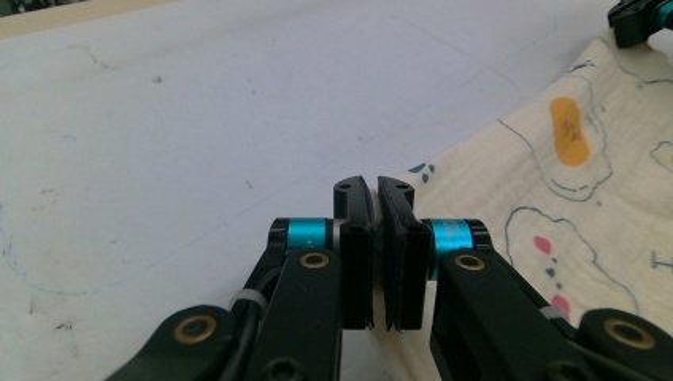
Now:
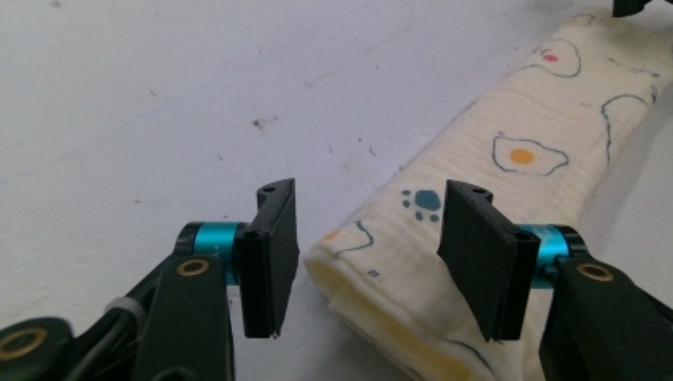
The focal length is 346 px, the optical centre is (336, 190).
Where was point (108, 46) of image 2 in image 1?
[204, 127]
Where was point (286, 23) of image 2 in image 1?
[384, 103]
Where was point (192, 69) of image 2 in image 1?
[289, 156]
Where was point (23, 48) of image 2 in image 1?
[124, 128]
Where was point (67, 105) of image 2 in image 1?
[161, 196]
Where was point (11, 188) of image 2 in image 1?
[100, 299]
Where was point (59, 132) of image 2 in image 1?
[152, 229]
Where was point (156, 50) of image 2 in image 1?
[251, 132]
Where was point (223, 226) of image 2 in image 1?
on the gripper
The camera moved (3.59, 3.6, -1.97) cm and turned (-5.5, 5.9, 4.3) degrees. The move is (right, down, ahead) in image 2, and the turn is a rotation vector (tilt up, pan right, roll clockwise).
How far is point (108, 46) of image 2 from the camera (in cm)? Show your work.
Same point in image 1: (204, 127)
Lens distortion: small
Without the rotation = (204, 127) rotated by (5.5, -5.9, -4.3) degrees = (152, 100)
Shift in y = 100 - 46 = 54 px
Pixels from centre = 100 - 190 = -90 px
Depth = (focal length × move down - pixels from centre × move ahead) / shift = (346 × 3.6 - (-90) × (-1.97)) / 54 = (1245.6 - 177.3) / 54 = 1068.3 / 54 = 19.8 cm
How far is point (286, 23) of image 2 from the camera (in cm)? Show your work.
Same point in image 1: (384, 103)
Lens distortion: small
Without the rotation = (384, 103) rotated by (5.5, -5.9, -4.3) degrees = (341, 65)
Shift in x = 341 - 286 = 55 px
Pixels from centre = 341 - 336 = 5 px
Depth = (focal length × move right - pixels from centre × move ahead) / shift = (346 × 3.59 - 5 × (-1.97)) / 55 = (1242.14 - (-9.85)) / 55 = 1251.99 / 55 = 22.8 cm
